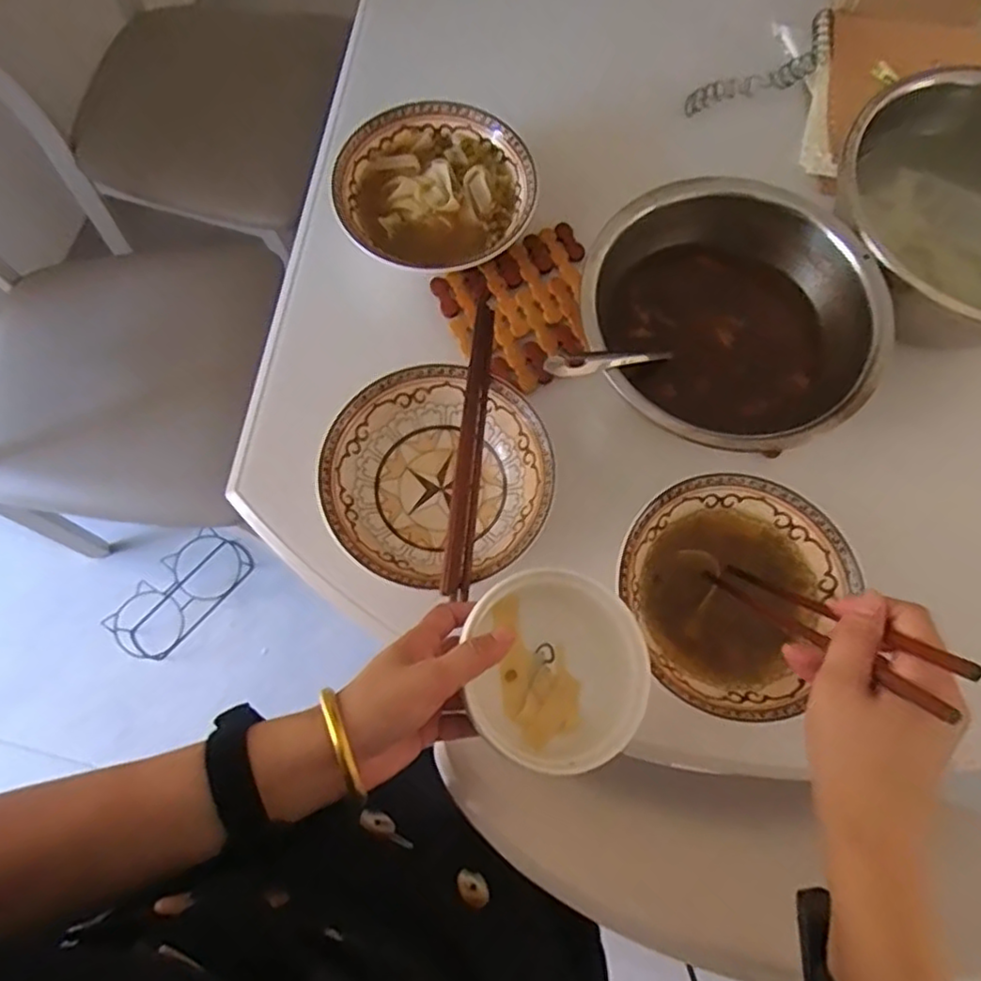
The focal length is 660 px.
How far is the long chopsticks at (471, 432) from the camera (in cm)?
50.5
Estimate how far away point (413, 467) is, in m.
0.498
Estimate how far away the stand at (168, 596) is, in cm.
124.6
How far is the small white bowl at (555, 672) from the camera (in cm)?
40.9
